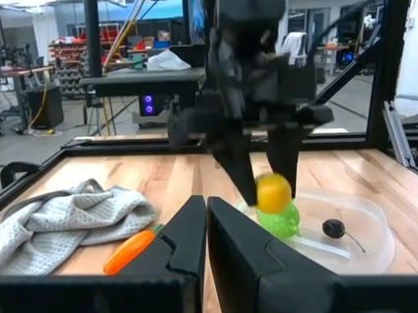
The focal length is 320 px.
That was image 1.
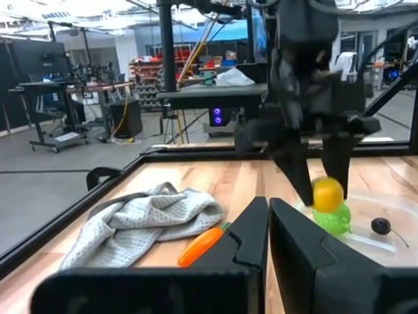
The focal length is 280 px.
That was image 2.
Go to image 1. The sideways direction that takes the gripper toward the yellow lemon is right.
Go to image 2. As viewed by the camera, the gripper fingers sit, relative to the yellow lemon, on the left.
